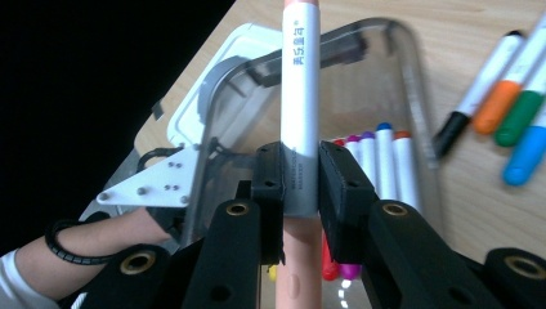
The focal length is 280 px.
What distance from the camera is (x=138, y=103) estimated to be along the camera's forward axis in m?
0.789

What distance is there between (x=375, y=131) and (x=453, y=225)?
0.343 feet

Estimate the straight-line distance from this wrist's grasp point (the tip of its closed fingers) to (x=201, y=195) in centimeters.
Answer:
11.7

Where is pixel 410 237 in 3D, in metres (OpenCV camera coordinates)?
(0.030, 0.018, 0.060)

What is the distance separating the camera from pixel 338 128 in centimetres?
31.1

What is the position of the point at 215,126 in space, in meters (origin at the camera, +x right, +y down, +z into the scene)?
(-0.049, -0.024, 0.242)

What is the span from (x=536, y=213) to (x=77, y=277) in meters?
0.522

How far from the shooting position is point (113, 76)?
72.9 centimetres

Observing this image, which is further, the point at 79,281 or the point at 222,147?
the point at 79,281

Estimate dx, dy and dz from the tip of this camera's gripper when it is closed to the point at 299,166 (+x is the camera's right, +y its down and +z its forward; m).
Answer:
(0.000, -0.002, -0.016)

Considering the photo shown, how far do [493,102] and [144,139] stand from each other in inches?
20.62

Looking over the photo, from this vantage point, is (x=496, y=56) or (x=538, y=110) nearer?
(x=538, y=110)

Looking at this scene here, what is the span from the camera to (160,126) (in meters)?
0.520

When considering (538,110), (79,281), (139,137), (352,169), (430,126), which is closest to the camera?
(352,169)

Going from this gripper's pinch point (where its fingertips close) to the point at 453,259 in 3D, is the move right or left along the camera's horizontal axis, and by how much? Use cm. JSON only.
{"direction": "right", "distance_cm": 2.7}

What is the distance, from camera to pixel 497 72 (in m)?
0.237

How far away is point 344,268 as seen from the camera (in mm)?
237

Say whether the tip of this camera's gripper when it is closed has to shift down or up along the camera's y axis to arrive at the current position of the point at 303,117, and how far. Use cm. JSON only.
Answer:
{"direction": "up", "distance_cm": 1.9}

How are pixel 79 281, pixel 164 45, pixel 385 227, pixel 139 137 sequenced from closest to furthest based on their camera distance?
pixel 385 227 → pixel 79 281 → pixel 139 137 → pixel 164 45

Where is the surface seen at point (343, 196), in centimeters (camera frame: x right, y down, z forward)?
(1.9, 1.1, 7.5)

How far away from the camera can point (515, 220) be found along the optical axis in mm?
206

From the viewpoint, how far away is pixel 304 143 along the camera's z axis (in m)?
0.097

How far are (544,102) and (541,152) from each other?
4.2 centimetres

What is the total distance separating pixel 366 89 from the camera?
242mm

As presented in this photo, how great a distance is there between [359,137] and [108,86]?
2.329ft

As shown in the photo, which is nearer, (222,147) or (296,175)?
(296,175)

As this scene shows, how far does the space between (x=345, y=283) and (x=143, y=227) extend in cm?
24.2
